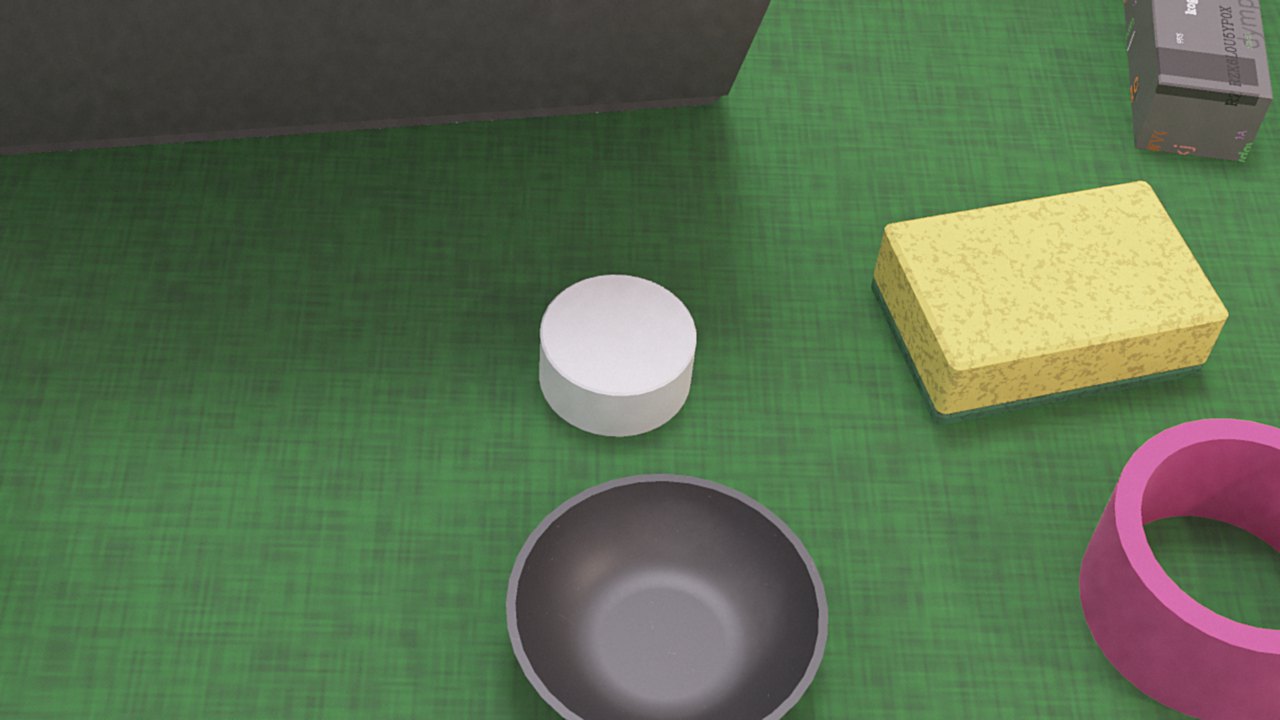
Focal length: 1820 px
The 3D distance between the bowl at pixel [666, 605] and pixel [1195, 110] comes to 32.6 centimetres.
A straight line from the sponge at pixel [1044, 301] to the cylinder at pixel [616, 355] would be 16.2 centimetres long.
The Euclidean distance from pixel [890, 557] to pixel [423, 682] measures 17.1 centimetres.
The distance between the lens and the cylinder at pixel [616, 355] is 66.3 centimetres.
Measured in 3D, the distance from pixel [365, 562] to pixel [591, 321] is 12.2 centimetres.
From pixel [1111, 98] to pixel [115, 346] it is 43.9 centimetres.
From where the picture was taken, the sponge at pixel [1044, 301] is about 67.9 centimetres away.
